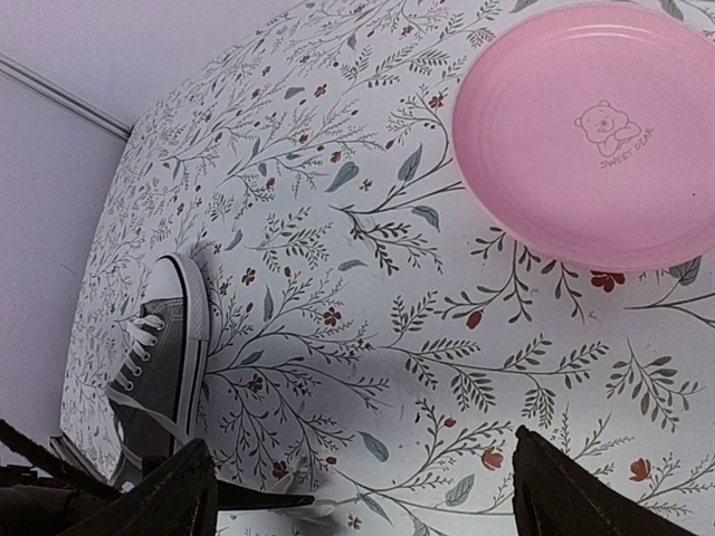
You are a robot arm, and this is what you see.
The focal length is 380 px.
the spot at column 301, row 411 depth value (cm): 25
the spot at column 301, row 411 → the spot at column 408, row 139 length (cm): 22
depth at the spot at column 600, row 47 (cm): 20
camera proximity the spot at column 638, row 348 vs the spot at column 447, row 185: spot at column 638, row 348
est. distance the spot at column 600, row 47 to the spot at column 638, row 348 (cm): 20
